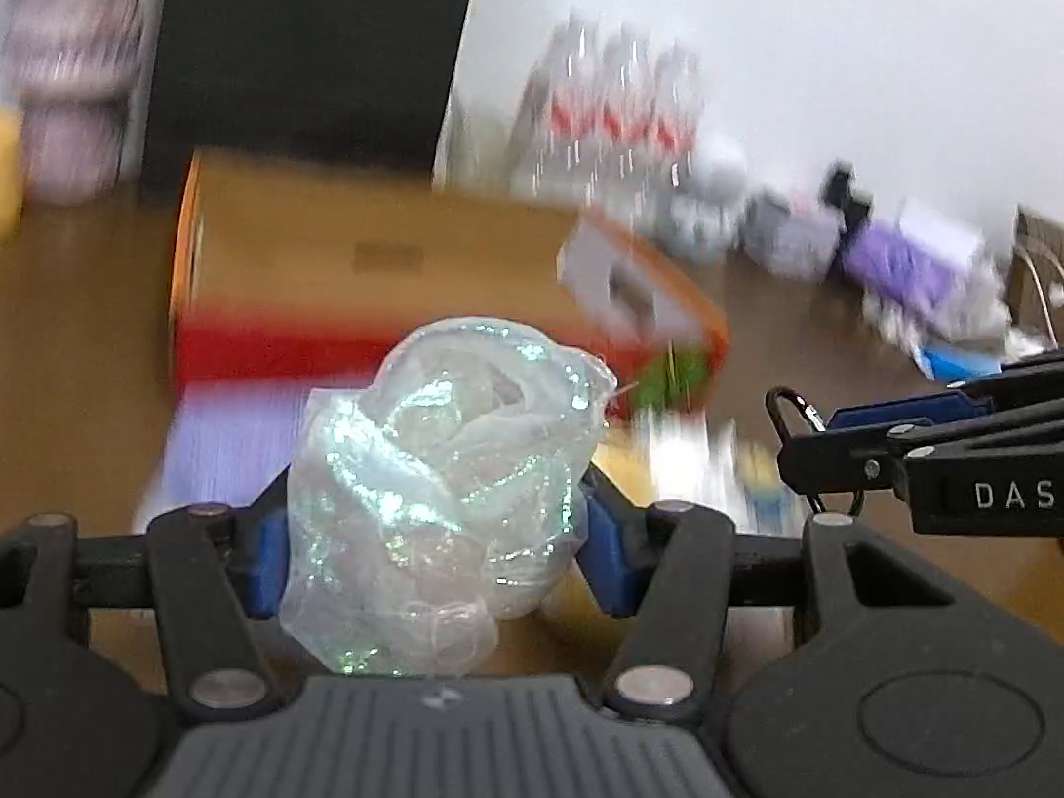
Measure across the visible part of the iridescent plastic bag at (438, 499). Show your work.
Actual size ≈ 5.1 cm
Edges: (291, 469), (584, 530)
Size in pixels = √((584 - 291)² + (530 - 469)²) = 299 px
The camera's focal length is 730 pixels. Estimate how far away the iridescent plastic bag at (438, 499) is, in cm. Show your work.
Distance = focal length · actual size / size in pixels = 730 · 5.1 / 299 = 12.5 cm
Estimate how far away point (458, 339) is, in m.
0.128
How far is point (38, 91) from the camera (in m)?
0.528
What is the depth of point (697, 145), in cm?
78.6
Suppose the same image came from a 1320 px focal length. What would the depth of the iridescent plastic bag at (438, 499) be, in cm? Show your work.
Distance = focal length · actual size / size in pixels = 1320 · 5.1 / 299 = 22.5 cm
